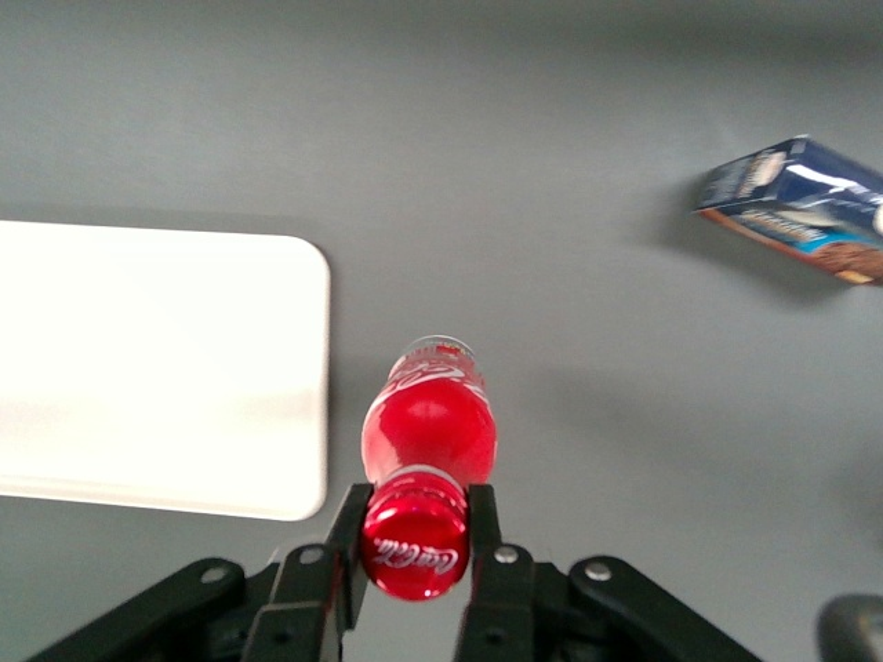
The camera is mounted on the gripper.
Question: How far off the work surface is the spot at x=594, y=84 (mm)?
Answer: approximately 0 mm

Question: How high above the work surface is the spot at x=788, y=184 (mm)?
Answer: approximately 124 mm

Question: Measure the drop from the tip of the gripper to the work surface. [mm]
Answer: approximately 332 mm

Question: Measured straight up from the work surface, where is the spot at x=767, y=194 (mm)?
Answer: approximately 117 mm

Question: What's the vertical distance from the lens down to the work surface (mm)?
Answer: approximately 478 mm

